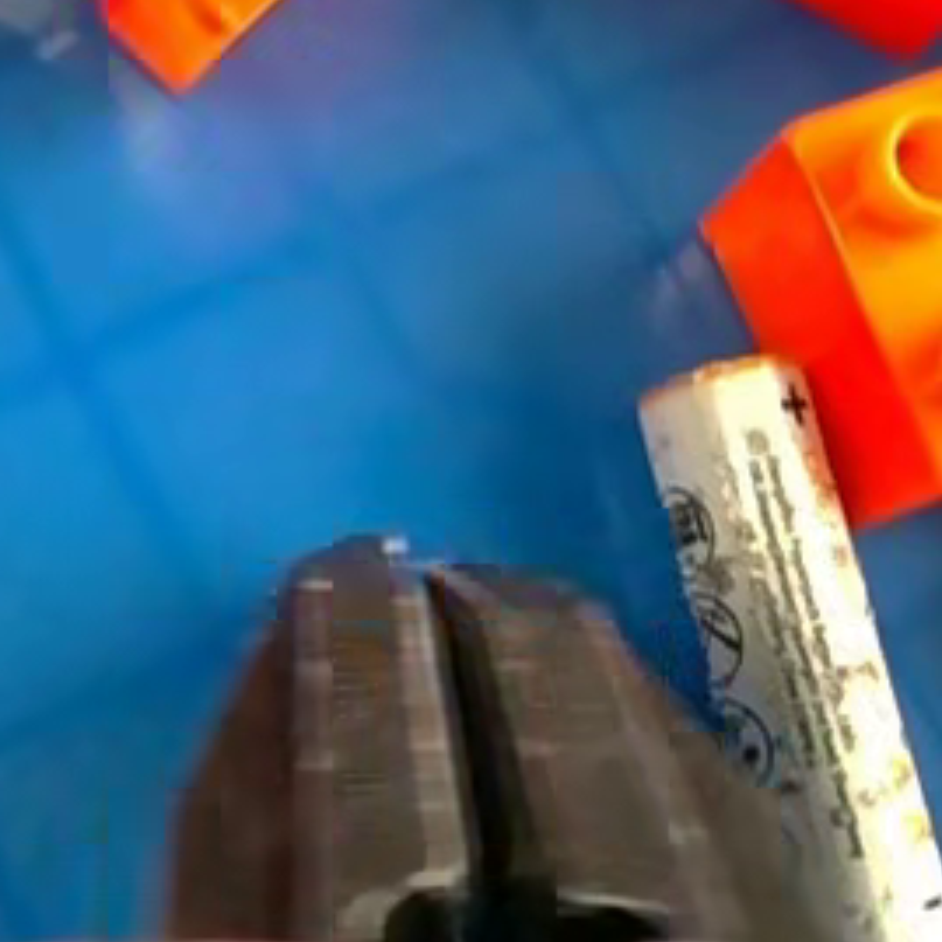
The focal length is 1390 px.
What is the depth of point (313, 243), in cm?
12.4
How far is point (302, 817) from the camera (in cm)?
7.1
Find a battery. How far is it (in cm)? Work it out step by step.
Location: (796, 639)
Edges: (707, 692), (879, 643)
Size in the image = √((879 − 707)² + (692 − 643)²) = 179 px
Real size ≈ 1.4 cm
Distance from the camera = focal length × real size / size in the image = 1390 × 1.4 / 179 = 10.9 cm
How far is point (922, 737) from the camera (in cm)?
12.1
